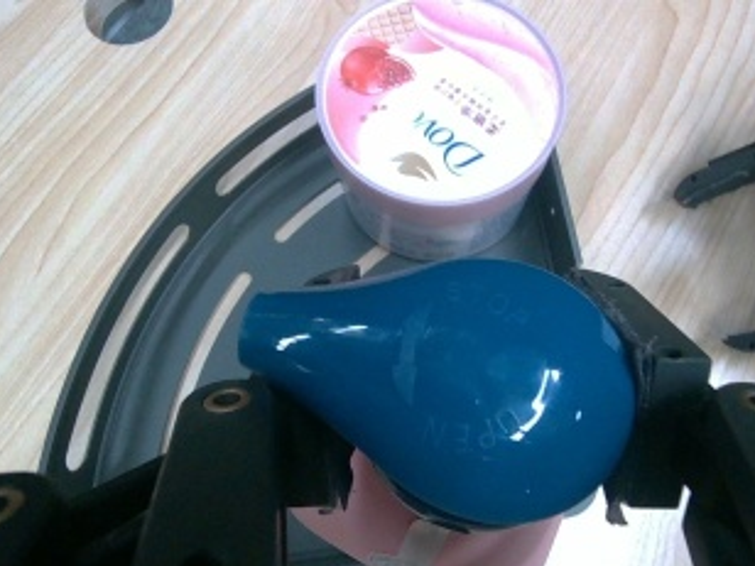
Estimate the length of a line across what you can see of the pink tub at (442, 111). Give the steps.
Real size ≈ 9.0 cm
Opposite edges: (322, 129), (560, 129)
Size in the image = 560 - 322 = 238 px
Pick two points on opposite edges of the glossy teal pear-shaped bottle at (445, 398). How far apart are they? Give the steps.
Real size ≈ 4.6 cm
Opposite edges: (324, 420), (629, 367)
Size in the image = √((629 - 324)² + (420 - 367)²) = 310 px
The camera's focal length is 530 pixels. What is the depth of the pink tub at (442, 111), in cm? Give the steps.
Distance = focal length × real size / size in the image = 530 × 9.0 / 238 = 20.0 cm
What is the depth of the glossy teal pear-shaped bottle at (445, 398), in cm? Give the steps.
Distance = focal length × real size / size in the image = 530 × 4.6 / 310 = 7.9 cm
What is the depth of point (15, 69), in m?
0.291
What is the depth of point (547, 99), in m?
0.203
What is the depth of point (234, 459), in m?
0.063
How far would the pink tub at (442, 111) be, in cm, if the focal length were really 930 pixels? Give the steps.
Distance = focal length × real size / size in the image = 930 × 9.0 / 238 = 35.2 cm
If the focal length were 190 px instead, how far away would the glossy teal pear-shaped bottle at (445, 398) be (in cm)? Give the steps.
Distance = focal length × real size / size in the image = 190 × 4.6 / 310 = 2.8 cm
